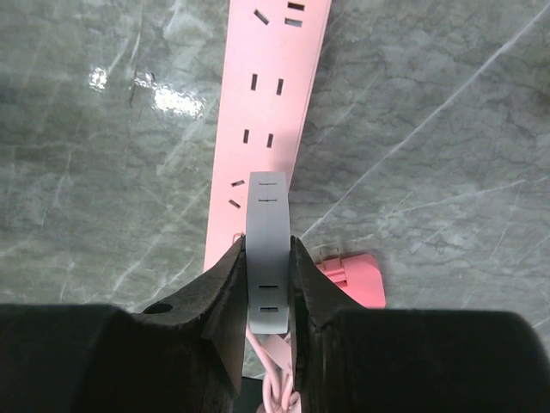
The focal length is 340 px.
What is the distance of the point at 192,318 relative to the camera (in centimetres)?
6.7

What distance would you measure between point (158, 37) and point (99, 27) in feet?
0.100

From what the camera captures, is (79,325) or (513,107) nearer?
(79,325)

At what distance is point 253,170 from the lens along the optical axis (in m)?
0.187

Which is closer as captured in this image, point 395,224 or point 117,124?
point 117,124

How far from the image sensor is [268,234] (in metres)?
0.124

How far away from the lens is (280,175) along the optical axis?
0.152 meters

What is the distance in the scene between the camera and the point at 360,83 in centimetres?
19.2

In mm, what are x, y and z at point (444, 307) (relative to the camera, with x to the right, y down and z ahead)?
(139, 87, 286)

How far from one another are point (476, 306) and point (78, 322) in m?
0.322

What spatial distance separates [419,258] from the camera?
258 millimetres

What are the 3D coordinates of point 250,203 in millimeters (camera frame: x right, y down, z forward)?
(-12, 0, 135)

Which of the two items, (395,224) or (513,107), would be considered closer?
(513,107)

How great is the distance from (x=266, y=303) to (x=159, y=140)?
12.7cm

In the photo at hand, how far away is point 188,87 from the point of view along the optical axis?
191 mm

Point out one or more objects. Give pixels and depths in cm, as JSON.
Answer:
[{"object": "power strip", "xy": [263, 104], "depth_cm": 16.9}]

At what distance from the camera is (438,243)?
0.822 feet

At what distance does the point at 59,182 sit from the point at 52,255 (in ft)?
0.217
